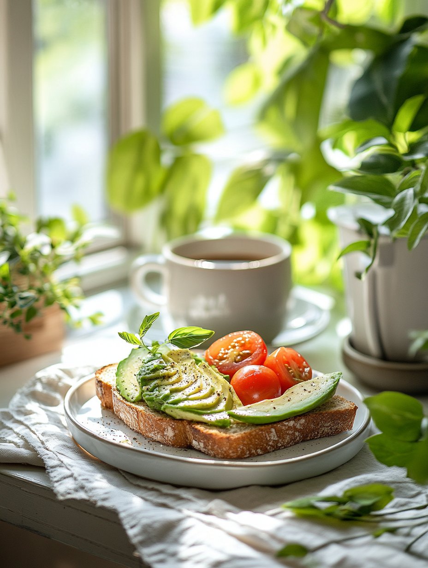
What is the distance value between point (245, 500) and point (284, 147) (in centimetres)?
66

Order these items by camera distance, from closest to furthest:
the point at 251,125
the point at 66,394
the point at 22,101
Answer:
the point at 66,394 < the point at 22,101 < the point at 251,125

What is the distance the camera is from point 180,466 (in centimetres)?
45

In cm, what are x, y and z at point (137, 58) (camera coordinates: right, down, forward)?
(-12, -37, 106)

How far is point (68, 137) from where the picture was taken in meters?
1.03

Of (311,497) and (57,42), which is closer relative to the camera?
(311,497)

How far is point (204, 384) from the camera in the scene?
0.51 metres

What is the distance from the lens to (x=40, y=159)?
0.98m

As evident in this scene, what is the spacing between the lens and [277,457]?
471 millimetres

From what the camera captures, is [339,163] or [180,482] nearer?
[180,482]

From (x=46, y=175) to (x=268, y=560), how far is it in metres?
0.76

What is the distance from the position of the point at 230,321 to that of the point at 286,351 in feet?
0.49

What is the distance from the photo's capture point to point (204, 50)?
3.66ft

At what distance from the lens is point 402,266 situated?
0.60 meters

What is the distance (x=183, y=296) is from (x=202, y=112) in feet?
1.35

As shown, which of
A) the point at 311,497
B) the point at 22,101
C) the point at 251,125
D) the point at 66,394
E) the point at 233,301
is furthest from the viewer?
the point at 251,125

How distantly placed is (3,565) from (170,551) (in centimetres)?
22

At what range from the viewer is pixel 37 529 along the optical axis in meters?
0.48

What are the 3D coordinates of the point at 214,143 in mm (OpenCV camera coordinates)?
(0, -247, 1140)

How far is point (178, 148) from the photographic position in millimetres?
1020

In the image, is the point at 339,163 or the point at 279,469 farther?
the point at 339,163

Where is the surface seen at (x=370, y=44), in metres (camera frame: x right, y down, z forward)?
(0.18, -0.28, 0.75)

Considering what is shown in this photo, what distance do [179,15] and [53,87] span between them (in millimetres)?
262
